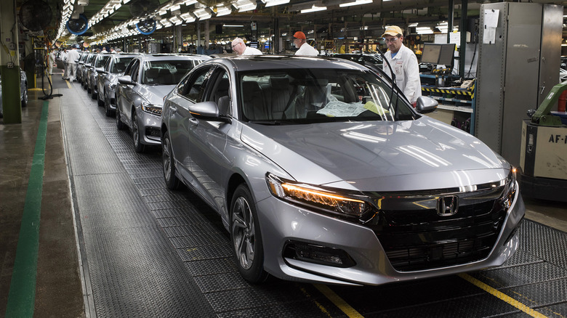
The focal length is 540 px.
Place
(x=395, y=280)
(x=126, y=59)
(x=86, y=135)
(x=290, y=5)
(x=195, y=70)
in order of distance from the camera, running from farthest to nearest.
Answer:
1. (x=290, y=5)
2. (x=126, y=59)
3. (x=86, y=135)
4. (x=195, y=70)
5. (x=395, y=280)

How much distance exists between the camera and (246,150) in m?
3.91

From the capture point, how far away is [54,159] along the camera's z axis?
28.9ft

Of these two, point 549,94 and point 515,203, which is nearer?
point 515,203

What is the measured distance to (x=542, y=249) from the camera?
481 cm

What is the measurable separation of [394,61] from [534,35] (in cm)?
220

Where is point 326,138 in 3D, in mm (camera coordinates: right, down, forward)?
(305, -148, 3900)

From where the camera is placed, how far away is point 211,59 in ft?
18.5

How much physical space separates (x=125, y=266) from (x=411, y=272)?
7.72 feet

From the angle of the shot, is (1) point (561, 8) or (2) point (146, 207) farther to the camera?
(1) point (561, 8)

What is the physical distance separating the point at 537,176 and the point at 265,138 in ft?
12.9

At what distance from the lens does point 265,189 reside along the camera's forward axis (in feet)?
11.4

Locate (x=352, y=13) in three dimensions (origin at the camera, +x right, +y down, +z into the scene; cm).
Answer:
(422, -885, 3306)

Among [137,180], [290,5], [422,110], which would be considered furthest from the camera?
[290,5]

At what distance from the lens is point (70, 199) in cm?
641

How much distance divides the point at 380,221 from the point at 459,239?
0.54 m

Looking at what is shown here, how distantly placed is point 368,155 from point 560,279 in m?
1.90

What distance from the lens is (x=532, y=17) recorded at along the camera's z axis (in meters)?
7.91

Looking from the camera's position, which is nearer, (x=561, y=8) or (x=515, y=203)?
(x=515, y=203)

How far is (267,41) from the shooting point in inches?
2185

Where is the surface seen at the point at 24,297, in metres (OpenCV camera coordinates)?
(-1.83, 0.98, 3.84)

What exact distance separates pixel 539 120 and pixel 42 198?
5890mm

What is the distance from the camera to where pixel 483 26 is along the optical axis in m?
7.97
